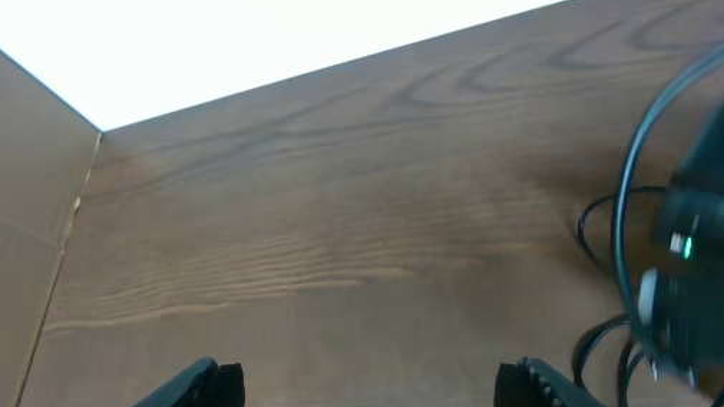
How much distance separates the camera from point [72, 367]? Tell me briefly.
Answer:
From where the picture was taken, point [72, 367] is about 0.580 meters away.
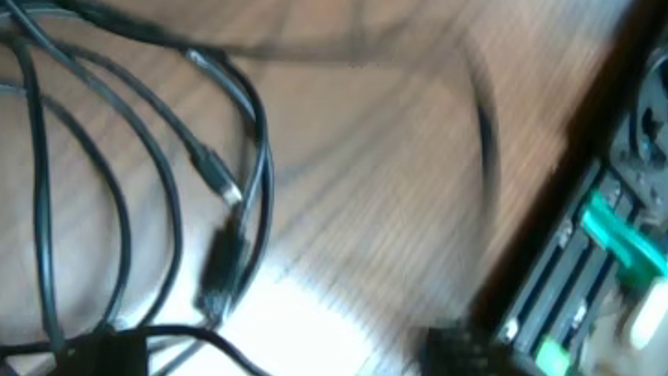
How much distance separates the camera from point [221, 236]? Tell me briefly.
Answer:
From where the picture was taken, point [221, 236] is about 0.289 meters away.
